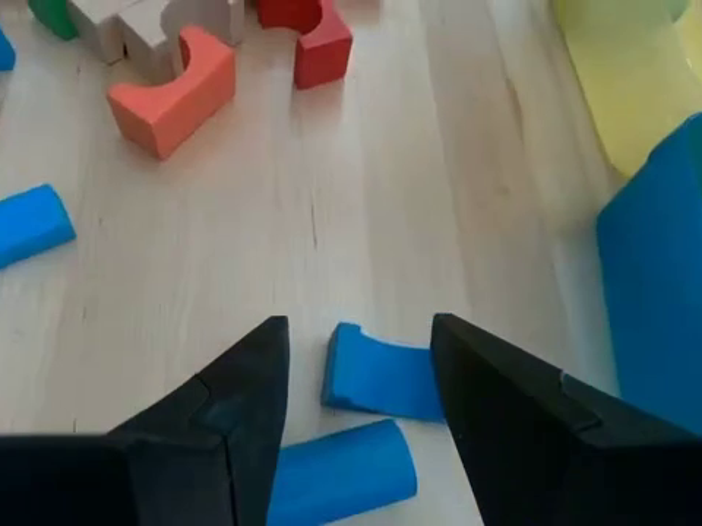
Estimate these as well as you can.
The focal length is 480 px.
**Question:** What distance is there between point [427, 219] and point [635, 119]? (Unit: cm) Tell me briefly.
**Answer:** I'd say 12.3 cm.

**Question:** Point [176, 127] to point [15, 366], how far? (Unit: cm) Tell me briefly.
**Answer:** It's about 12.8 cm.

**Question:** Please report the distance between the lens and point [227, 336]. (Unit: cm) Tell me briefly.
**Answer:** It's about 20.6 cm away.

